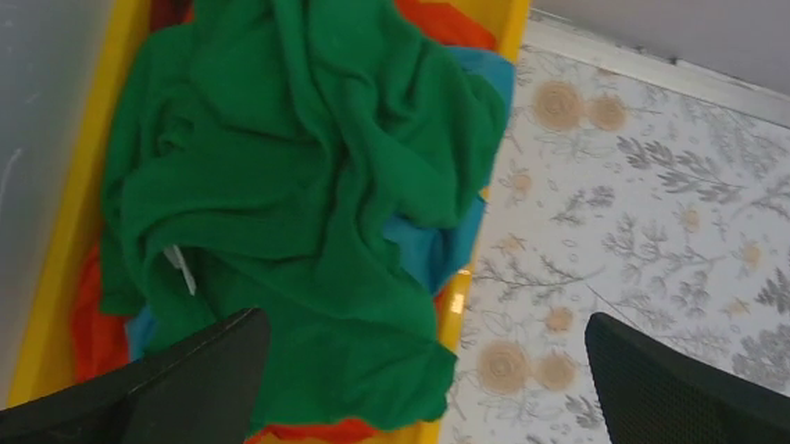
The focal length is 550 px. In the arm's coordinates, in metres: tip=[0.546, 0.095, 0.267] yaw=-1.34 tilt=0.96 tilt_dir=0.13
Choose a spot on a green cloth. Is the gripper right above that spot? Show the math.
Green cloth: at (292, 120)
Where the gripper would land: (393, 314)
Error right in the picture ≈ -0.051 m
Error up in the picture ≈ 0.095 m
Picture right, in the arm's axes = (cos(yaw), sin(yaw)) = (cos(-1.34), sin(-1.34)) = (0.229, -0.973)
Picture up, in the arm's axes = (-sin(yaw), cos(yaw)) = (0.973, 0.229)
Move = error right * picture right + error up * picture up = -0.051 * (0.229, -0.973) + 0.095 * (0.973, 0.229) = (0.081, 0.071) m
Target = tip + move = (0.546, 0.095) + (0.081, 0.071) = (0.627, 0.166) m
Distance to move = sqrt(0.081^2 + 0.071^2) = 0.108 m
Lined up (within 0.02 m)? 0.108 >= 0.02, so no
